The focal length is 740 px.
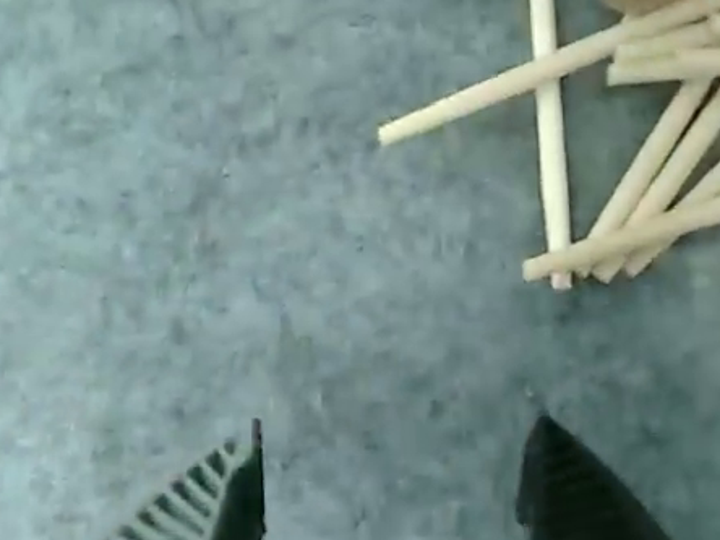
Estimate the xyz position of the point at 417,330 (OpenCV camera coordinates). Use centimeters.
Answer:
(1.1, 1.2, 14.5)

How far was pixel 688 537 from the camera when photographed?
5.35 inches

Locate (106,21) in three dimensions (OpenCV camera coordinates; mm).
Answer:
(-56, -54, 163)

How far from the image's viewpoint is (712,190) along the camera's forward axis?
0.144 m

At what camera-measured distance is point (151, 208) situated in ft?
0.502

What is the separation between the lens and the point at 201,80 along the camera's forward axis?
158mm

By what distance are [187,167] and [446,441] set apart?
7.7cm

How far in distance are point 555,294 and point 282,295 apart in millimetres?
53

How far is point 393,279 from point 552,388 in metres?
0.037

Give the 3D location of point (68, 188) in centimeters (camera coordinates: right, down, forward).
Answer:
(-6.2, -1.7, 15.6)

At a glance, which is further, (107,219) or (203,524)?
(107,219)

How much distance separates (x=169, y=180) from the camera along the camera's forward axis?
0.154 m

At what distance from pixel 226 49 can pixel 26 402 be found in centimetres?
8.5

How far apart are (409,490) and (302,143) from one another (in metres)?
0.073

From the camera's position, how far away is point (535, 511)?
9.9cm

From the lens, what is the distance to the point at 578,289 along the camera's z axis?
144mm

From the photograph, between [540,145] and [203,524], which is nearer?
[203,524]

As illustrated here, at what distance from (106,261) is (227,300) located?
27mm

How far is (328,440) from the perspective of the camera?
14.2 cm

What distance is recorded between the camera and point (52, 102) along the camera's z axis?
16.0 cm
